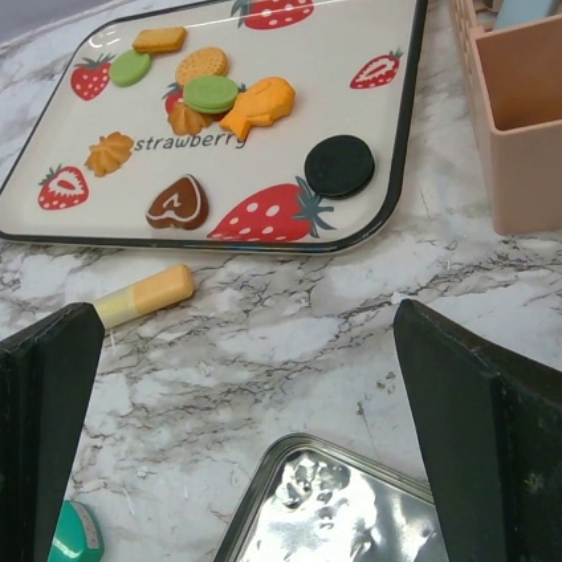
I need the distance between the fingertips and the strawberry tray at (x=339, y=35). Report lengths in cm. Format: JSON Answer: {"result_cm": 33.5}
